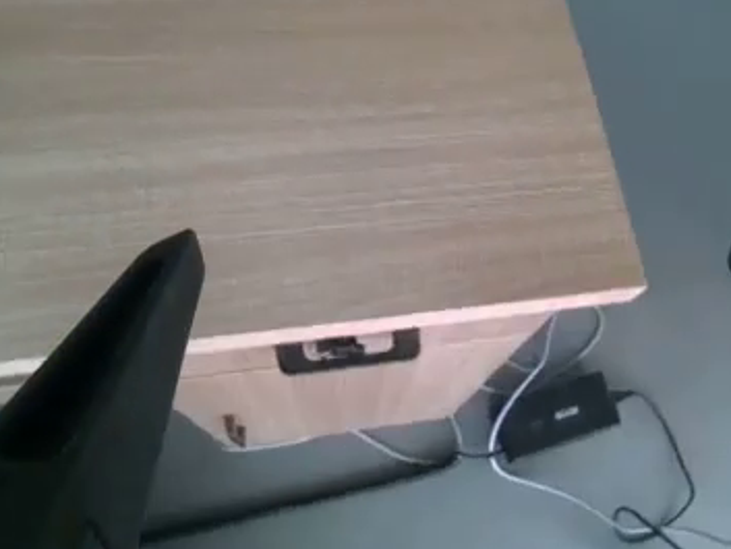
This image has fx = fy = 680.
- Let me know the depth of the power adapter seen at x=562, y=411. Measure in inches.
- 43.3in
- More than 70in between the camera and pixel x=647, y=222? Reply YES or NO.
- NO
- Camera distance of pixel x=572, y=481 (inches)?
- 42.7in
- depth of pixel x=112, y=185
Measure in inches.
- 17.4in
